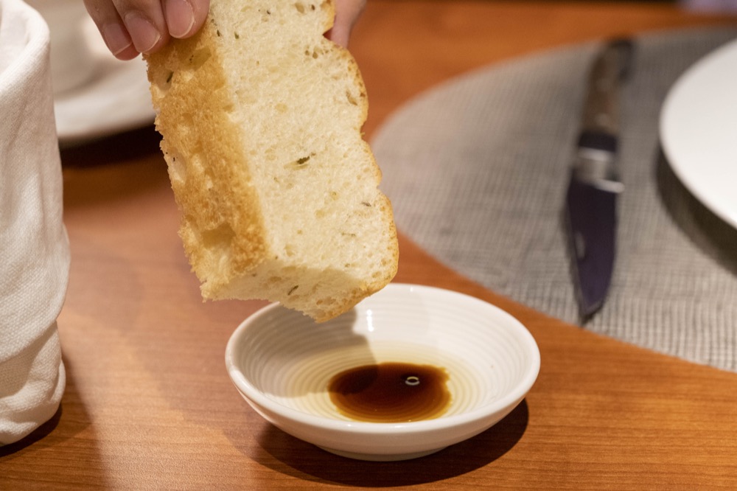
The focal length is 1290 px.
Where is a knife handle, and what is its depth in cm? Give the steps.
Location: (606, 87)
Edge pixels: (595, 133), (619, 39)
Apparent size = √((619 - 595)² + (133 - 39)²) = 97 px
Actual size ≈ 5.0 cm
Distance = focal length · actual size / apparent size = 1290 · 5.0 / 97 = 66.5 cm
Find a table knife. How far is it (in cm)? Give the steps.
Location: (596, 178)
Edge pixels: (583, 320), (609, 41)
Apparent size = √((609 - 583)² + (320 - 41)²) = 280 px
Actual size ≈ 12.4 cm
Distance = focal length · actual size / apparent size = 1290 · 12.4 / 280 = 57.1 cm
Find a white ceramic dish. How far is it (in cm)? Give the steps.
Location: (374, 337)
Edge pixels: (230, 374), (539, 361)
Apparent size = √((539 - 230)² + (374 - 361)²) = 309 px
Actual size ≈ 10.7 cm
Distance = focal length · actual size / apparent size = 1290 · 10.7 / 309 = 44.7 cm
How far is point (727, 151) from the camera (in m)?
0.55
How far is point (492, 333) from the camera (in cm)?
44.9
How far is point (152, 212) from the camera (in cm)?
57.6
